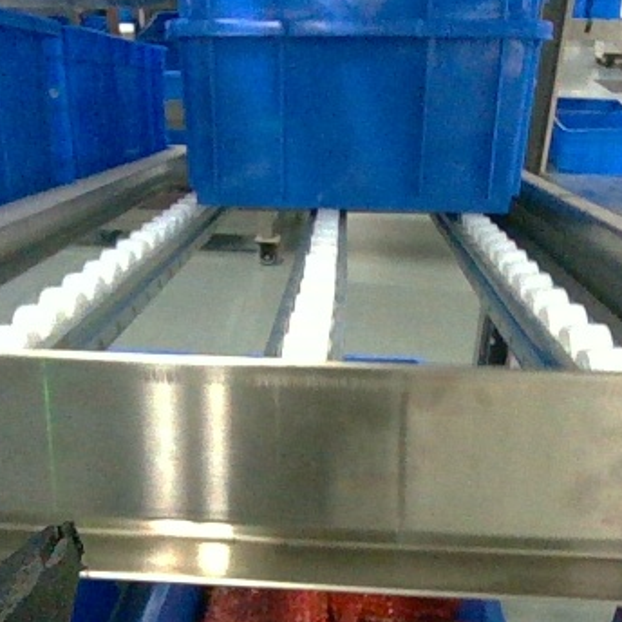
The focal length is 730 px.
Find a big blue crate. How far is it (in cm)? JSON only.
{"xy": [364, 65], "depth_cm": 66.8}
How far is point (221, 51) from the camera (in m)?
0.67
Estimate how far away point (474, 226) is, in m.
0.67
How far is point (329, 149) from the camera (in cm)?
70.2
